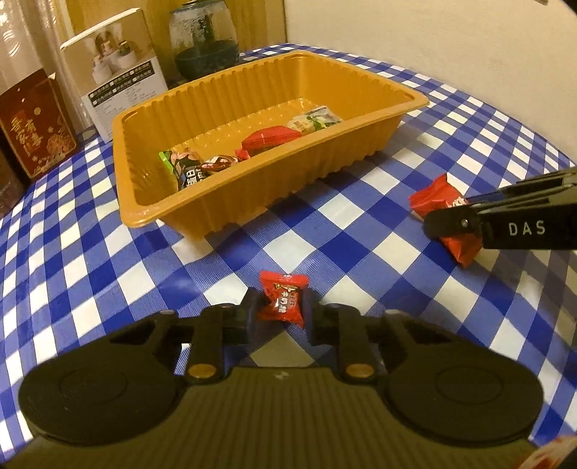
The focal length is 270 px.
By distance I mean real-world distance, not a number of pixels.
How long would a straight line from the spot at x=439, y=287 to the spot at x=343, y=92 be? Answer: About 0.25 metres.
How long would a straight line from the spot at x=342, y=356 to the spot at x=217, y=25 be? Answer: About 0.52 metres.
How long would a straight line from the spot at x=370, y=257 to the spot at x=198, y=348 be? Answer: About 0.14 metres.
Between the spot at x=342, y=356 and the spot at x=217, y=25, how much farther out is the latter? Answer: Estimated 0.31 metres.
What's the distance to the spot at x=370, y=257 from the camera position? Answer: About 0.18 metres.
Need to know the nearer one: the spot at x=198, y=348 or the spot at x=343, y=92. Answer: The spot at x=198, y=348 sits closer.
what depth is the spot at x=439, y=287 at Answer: About 0.16 metres.
